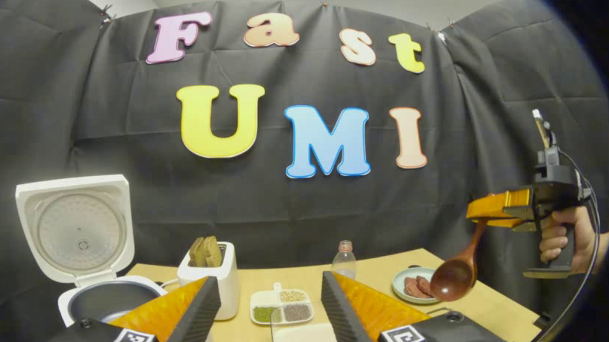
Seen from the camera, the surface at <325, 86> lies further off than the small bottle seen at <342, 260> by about 0.398 meters.
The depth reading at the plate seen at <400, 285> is 0.636 meters.
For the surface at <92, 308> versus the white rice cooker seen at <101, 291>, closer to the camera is the surface at <92, 308>.
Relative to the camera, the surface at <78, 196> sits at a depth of 0.293 meters.
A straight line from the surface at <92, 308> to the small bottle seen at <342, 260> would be 0.619 meters long.
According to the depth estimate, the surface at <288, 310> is 0.514 meters from the camera.
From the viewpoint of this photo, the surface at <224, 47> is 0.864 meters away.
